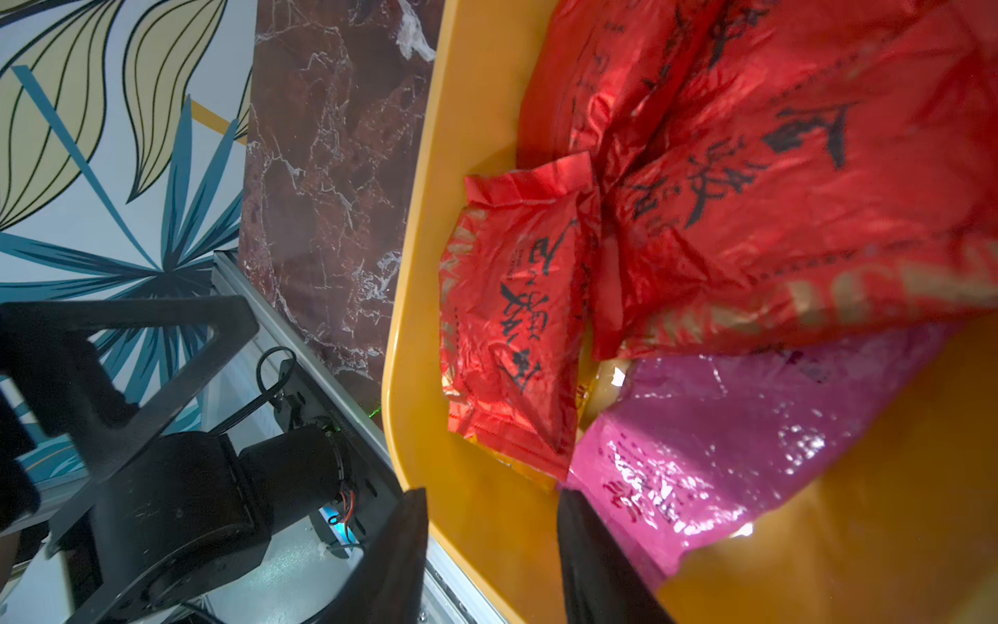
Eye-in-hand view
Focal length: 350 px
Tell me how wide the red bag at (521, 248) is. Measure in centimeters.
Somewhere near 5.3 cm.
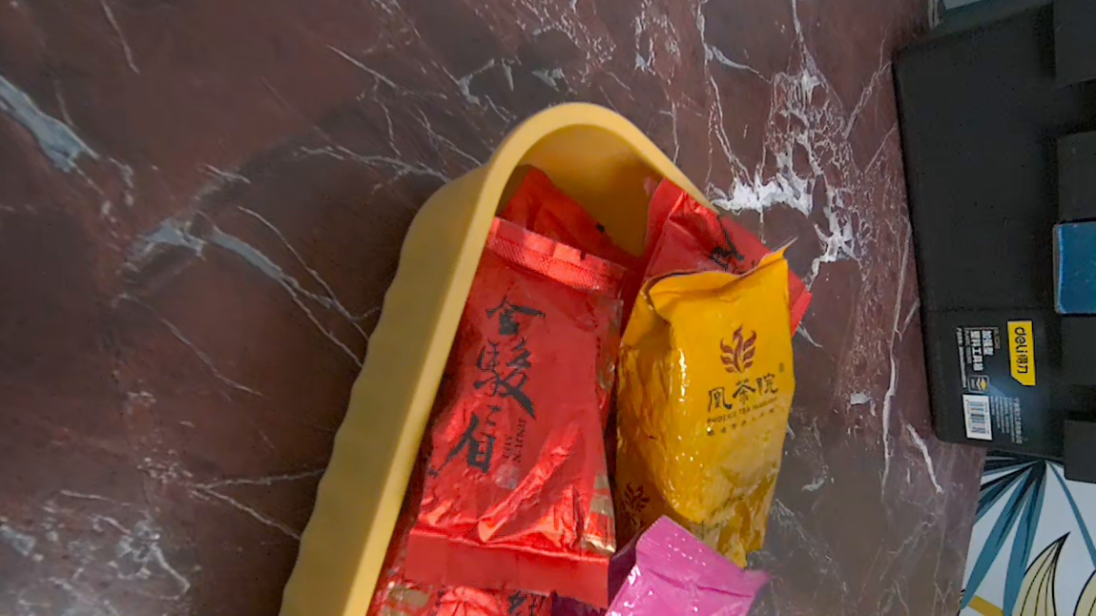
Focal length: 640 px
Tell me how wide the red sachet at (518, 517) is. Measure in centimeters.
Somewhere near 4.3 cm.
